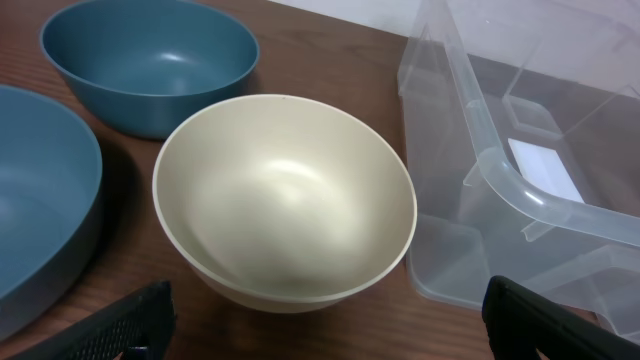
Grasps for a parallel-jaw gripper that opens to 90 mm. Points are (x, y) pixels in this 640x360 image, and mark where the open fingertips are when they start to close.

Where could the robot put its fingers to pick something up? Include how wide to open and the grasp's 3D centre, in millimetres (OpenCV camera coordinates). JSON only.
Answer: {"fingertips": [[243, 347], [251, 272]], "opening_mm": 42, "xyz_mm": [-42, 71, 181]}

